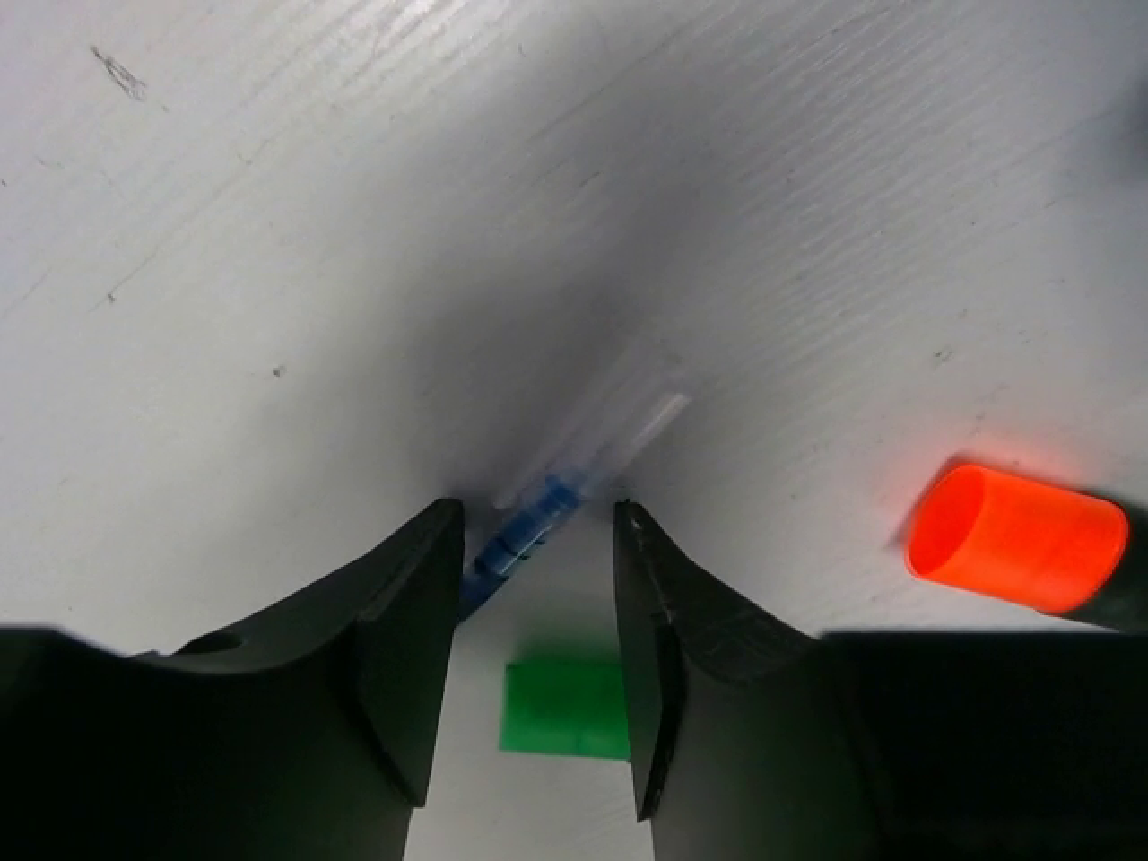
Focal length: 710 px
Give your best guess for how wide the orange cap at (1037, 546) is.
0.024 meters

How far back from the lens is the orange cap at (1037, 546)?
0.132 meters

